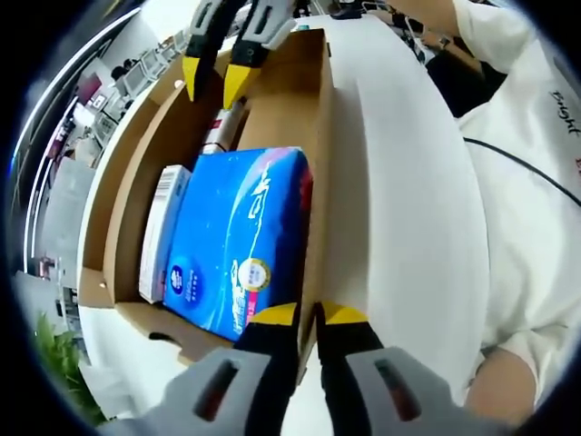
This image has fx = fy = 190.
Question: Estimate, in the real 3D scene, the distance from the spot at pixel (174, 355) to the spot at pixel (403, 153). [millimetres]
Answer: 348 millimetres

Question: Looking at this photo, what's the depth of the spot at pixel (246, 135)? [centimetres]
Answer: 20.6 centimetres

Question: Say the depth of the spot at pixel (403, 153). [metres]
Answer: 0.163 metres

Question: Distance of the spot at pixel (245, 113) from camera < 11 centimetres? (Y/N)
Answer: N

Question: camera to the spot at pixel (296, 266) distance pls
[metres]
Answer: 0.122 metres

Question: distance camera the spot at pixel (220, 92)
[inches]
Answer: 7.6 inches

